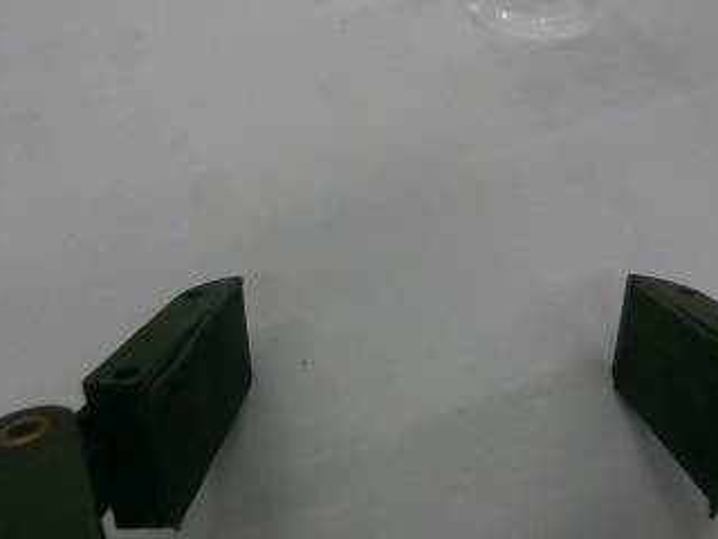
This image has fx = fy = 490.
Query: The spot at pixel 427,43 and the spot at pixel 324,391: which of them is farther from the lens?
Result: The spot at pixel 427,43.
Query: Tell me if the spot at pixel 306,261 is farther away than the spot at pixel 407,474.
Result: Yes.
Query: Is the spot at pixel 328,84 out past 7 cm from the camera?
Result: Yes.
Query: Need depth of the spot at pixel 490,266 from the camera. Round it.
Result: 12 cm.
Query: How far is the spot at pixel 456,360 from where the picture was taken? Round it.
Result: 10 cm.
